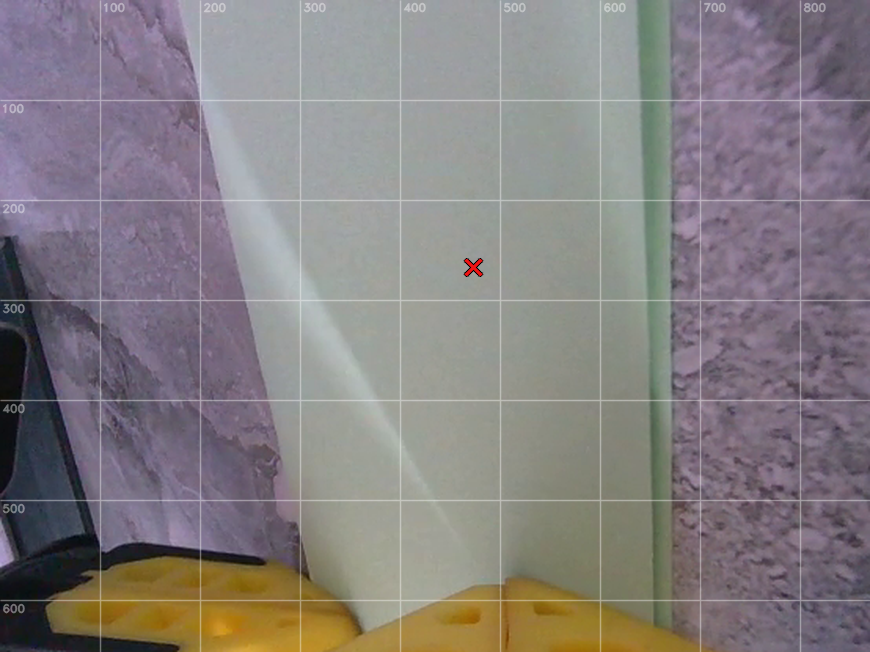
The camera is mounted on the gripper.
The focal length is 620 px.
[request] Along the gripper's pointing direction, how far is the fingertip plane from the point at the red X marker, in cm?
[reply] 1.0 centimeters
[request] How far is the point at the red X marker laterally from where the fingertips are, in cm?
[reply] left 0.5 centimeters
